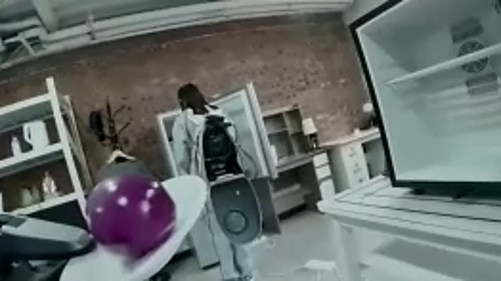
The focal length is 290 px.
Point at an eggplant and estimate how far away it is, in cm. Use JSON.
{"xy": [125, 211], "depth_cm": 13.6}
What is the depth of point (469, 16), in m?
0.56
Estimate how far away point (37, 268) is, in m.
0.22
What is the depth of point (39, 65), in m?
2.74
